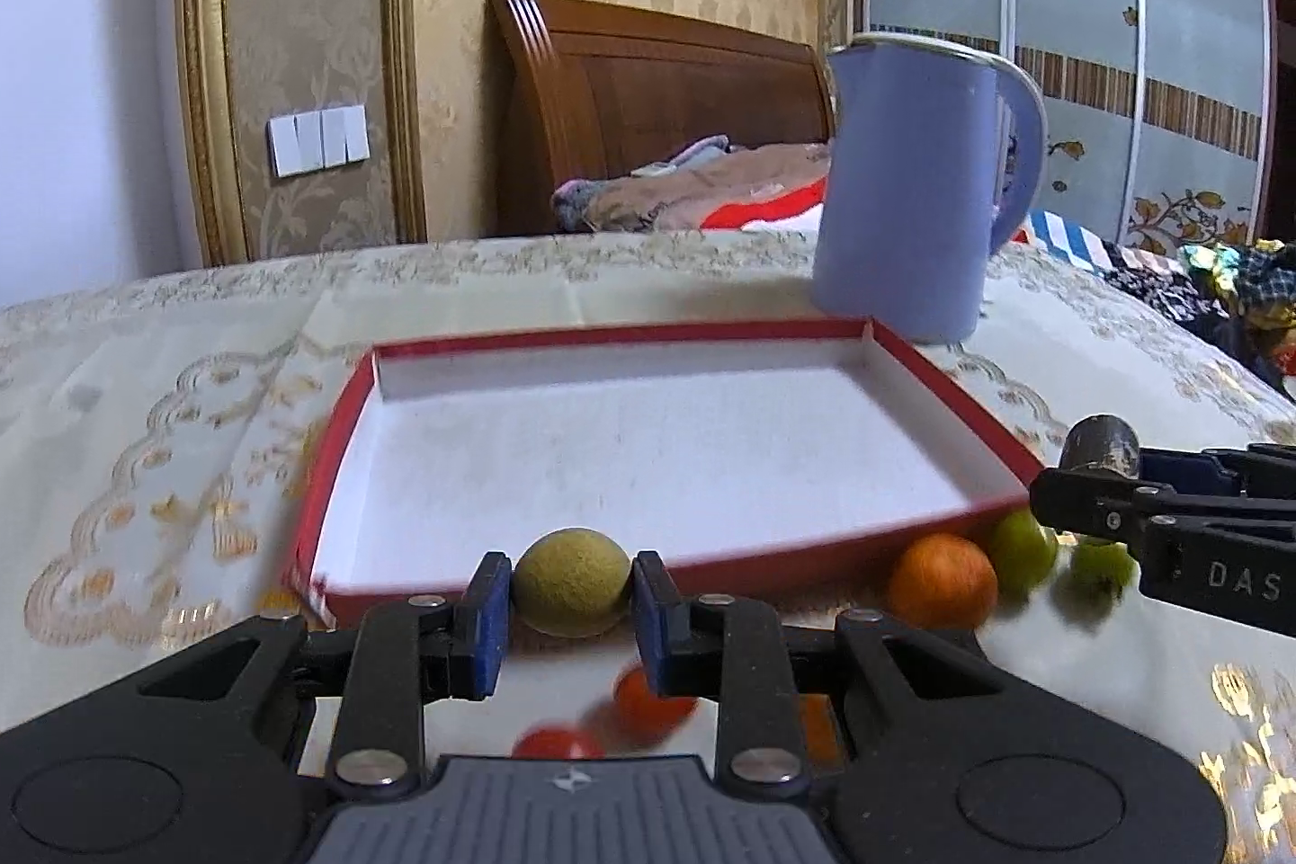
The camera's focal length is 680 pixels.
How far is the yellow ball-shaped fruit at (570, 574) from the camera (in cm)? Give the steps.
True span ≈ 2.4 cm
Opposite edges: (564, 637), (576, 528)
Span in the image = sqrt((576 - 564)^2 + (637 - 528)^2) = 110 px
Distance from the camera = focal length * true span / span in the image = 680 * 2.4 / 110 = 14.8 cm
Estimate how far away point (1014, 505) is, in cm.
24.0
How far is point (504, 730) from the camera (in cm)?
19.7
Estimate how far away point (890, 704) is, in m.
0.07
